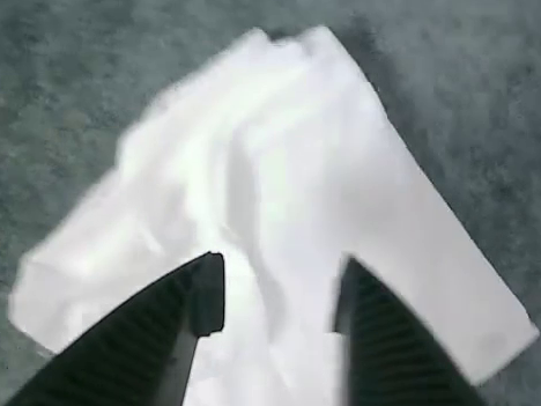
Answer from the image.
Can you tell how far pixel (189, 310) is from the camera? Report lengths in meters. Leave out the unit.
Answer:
0.113
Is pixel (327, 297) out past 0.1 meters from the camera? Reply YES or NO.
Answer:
YES
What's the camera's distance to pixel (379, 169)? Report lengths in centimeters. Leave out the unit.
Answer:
20.7
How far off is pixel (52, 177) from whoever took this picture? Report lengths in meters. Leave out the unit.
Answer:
0.196
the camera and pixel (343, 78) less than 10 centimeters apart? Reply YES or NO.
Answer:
NO
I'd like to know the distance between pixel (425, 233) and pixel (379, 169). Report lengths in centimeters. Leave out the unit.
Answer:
3.4
